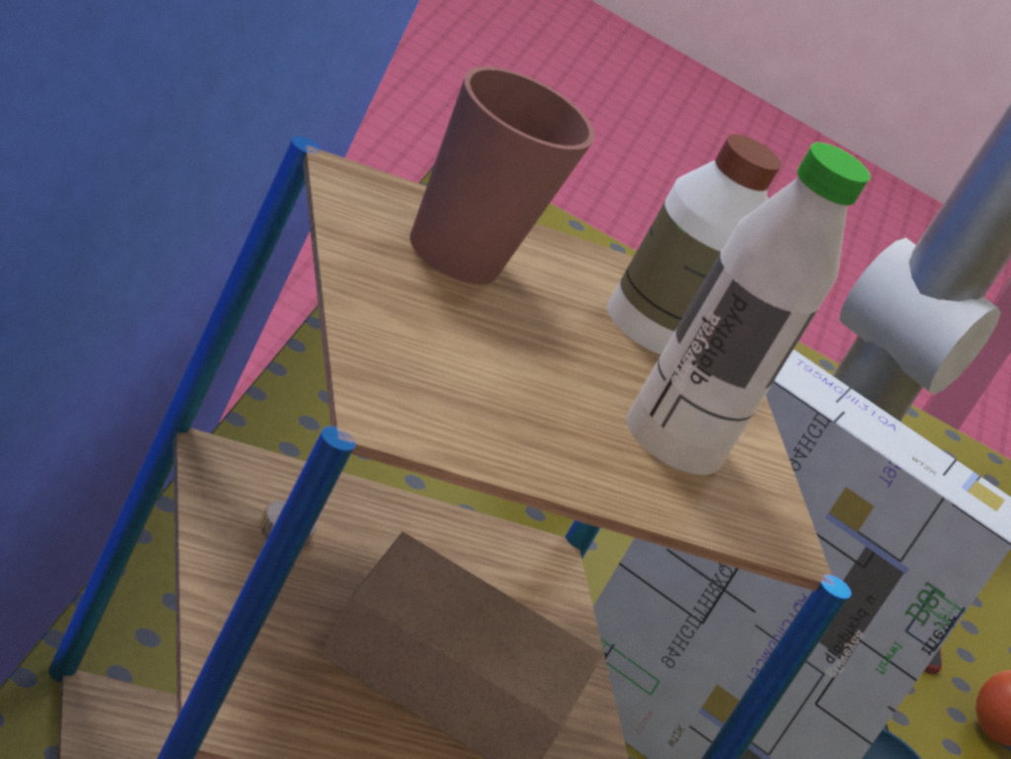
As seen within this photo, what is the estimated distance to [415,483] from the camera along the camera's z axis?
1718 millimetres

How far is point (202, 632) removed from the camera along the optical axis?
116.4 centimetres

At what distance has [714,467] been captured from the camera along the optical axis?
1.116 m

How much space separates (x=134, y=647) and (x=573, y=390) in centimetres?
43.5

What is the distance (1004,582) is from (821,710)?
1.754ft

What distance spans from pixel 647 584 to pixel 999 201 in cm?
49.0

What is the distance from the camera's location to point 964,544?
1429 millimetres

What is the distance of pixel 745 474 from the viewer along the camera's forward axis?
1.132 meters

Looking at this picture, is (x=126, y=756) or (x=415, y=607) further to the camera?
(x=126, y=756)

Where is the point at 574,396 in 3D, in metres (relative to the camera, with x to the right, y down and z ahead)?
(0.033, 0.008, 1.120)

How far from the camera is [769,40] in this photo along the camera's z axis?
15.829 feet

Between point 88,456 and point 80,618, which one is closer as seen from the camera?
point 80,618

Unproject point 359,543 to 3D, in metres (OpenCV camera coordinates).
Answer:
(-0.079, 0.089, 1.282)

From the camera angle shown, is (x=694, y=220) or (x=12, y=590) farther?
(x=12, y=590)

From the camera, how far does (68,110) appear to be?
1179 mm

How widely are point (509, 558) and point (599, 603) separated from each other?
0.760 feet

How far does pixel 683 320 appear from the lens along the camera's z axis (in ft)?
3.594

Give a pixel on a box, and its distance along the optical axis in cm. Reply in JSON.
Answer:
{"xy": [460, 653], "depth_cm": 116.9}
